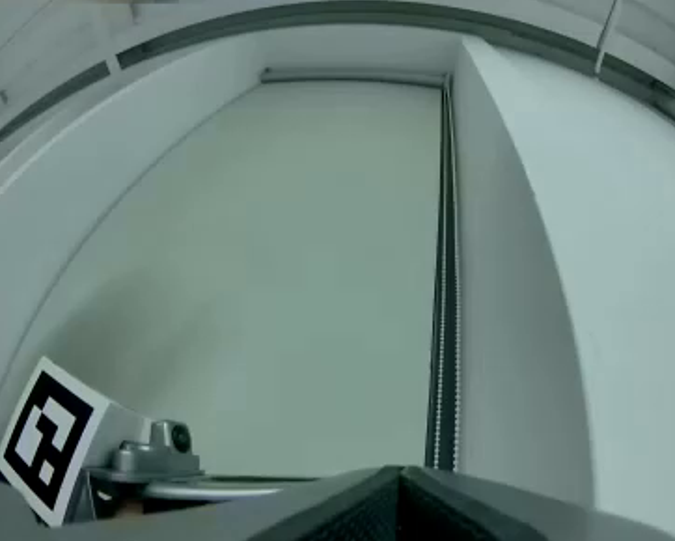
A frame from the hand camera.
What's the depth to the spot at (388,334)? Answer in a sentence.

From the viewpoint of this photo, the spot at (388,334) is 34.7 centimeters away.

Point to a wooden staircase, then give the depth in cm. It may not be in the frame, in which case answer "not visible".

not visible

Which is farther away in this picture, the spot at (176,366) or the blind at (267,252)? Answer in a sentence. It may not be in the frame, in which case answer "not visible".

Comparing the spot at (176,366) with the blind at (267,252), the object at greater depth is the blind at (267,252).

